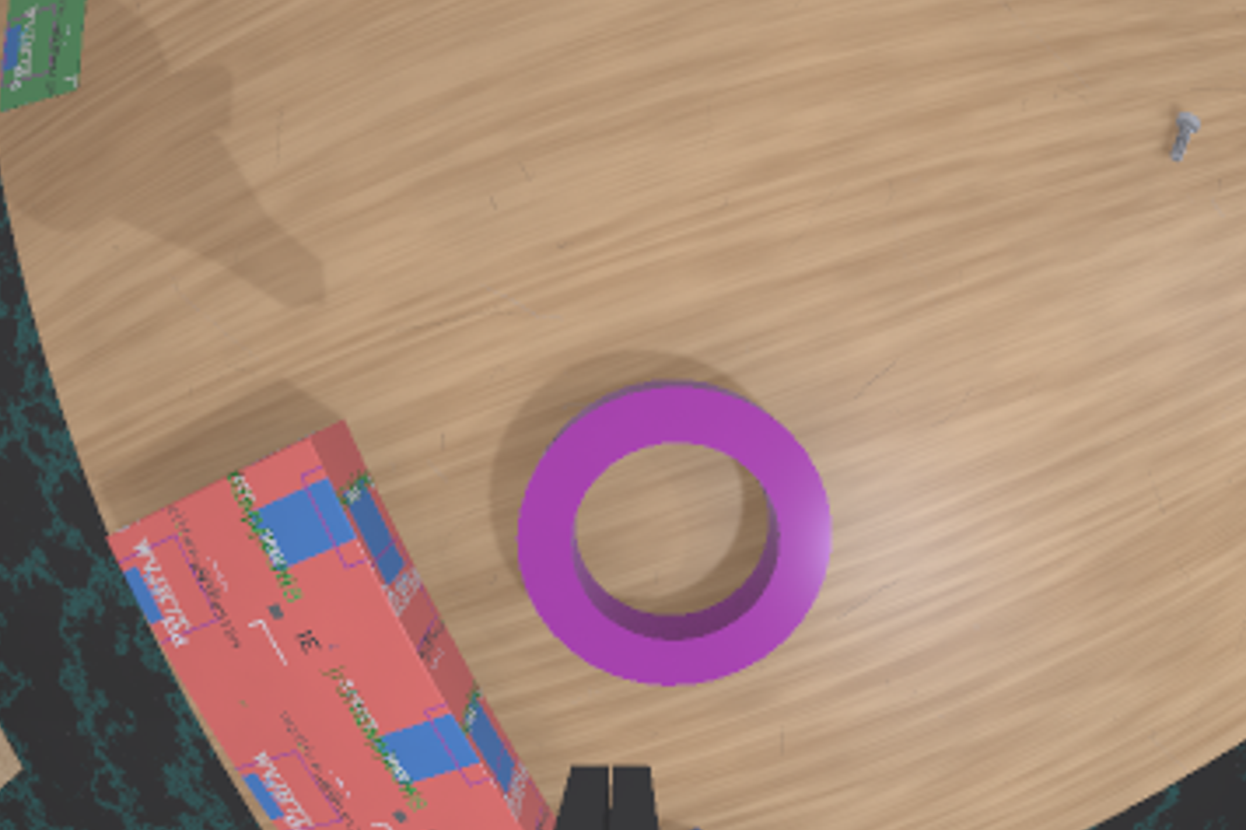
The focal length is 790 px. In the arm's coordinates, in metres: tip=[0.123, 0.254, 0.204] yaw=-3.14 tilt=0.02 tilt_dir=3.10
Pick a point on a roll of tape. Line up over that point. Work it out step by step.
Roll of tape: pixel (708, 628)
Where the gripper would land: (618, 510)
Gap right in the image ≈ 0.034 m
Gap up in the image ≈ -0.042 m
Image right, in the arm's axes = (cos(yaw), sin(yaw)) = (cos(-3.14), sin(-3.14)) = (-1.000, -0.002)
Image up, in the arm's axes = (-sin(yaw), cos(yaw)) = (0.002, -1.000)
Move = gap right × image right + gap up × image up = 0.034 × (-1.000, -0.002) + (-0.042) × (0.002, -1.000) = (-0.034, 0.042) m
New position = tip + move = (0.123, 0.254) + (-0.034, 0.042) = (0.089, 0.296) m
Length of the move = √((-0.034)² + 0.042²) = 0.054 m
Lined up to begin with (within 0.02 m)? 0.054 ≥ 0.02, so no
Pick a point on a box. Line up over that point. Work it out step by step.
Box: pixel (337, 684)
Where the gripper would land: (618, 510)
Gap right in the image ≈ -0.108 m
Gap up in the image ≈ -0.060 m
Image right, in the arm's axes = (cos(yaw), sin(yaw)) = (cos(-3.14), sin(-3.14)) = (-1.000, -0.002)
Image up, in the arm's axes = (-sin(yaw), cos(yaw)) = (0.002, -1.000)
Move = gap right × image right + gap up × image up = -0.108 × (-1.000, -0.002) + (-0.060) × (0.002, -1.000) = (0.108, 0.060) m
New position = tip + move = (0.123, 0.254) + (0.108, 0.060) = (0.231, 0.314) m
Length of the move = √(0.108² + 0.060²) = 0.124 m
Lined up to begin with (within 0.02 m)? 0.124 ≥ 0.02, so no
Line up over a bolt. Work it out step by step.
Bolt: pixel (1188, 127)
Where the gripper would land: (618, 510)
Gap right in the image ≈ 0.250 m
Gap up in the image ≈ 0.167 m
Image right, in the arm's axes = (cos(yaw), sin(yaw)) = (cos(-3.14), sin(-3.14)) = (-1.000, -0.002)
Image up, in the arm's axes = (-sin(yaw), cos(yaw)) = (0.002, -1.000)
Move = gap right × image right + gap up × image up = 0.250 × (-1.000, -0.002) + 0.167 × (0.002, -1.000) = (-0.250, -0.168) m
New position = tip + move = (0.123, 0.254) + (-0.250, -0.168) = (-0.127, 0.086) m
Length of the move = √((-0.250)² + (-0.168)²) = 0.301 m
Lined up to begin with (within 0.02 m)? 0.301 ≥ 0.02, so no
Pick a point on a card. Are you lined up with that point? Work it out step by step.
Card: pixel (47, 19)
Where the gripper would land: (618, 510)
Gap right in the image ≈ -0.270 m
Gap up in the image ≈ 0.225 m
Image right, in the arm's axes = (cos(yaw), sin(yaw)) = (cos(-3.14), sin(-3.14)) = (-1.000, -0.002)
Image up, in the arm's axes = (-sin(yaw), cos(yaw)) = (0.002, -1.000)
Move = gap right × image right + gap up × image up = -0.270 × (-1.000, -0.002) + 0.225 × (0.002, -1.000) = (0.270, -0.224) m
New position = tip + move = (0.123, 0.254) + (0.270, -0.224) = (0.393, 0.030) m
Length of the move = √(0.270² + (-0.224)²) = 0.351 m
Lined up (within 0.02 m)? 0.351 ≥ 0.02, so no
